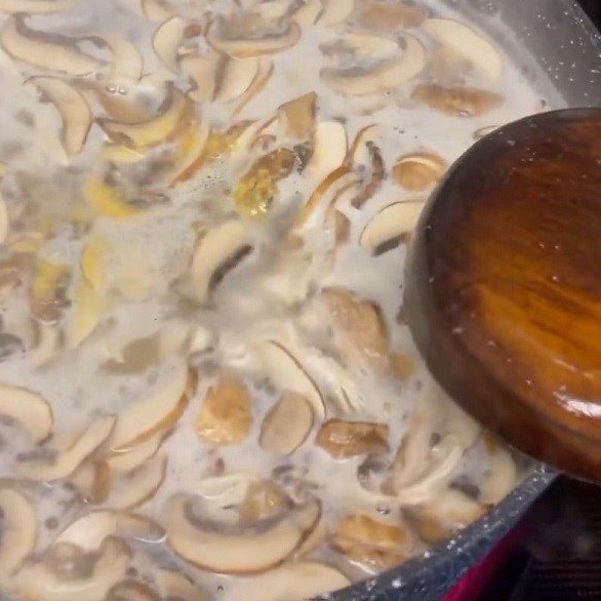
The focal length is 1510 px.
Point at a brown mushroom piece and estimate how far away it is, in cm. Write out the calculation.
Position in the image: (236, 539)
Edge pixels: (168, 537), (306, 535)
Span in the image = √((306 − 168)² + (537 − 535)²) = 138 px
Physical span ≈ 3.9 cm
Distance from the camera = focal length × physical span / span in the image = 1510 × 3.9 / 138 = 42.7 cm
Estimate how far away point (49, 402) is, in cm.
45.4
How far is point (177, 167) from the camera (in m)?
0.517
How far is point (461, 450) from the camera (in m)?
0.448
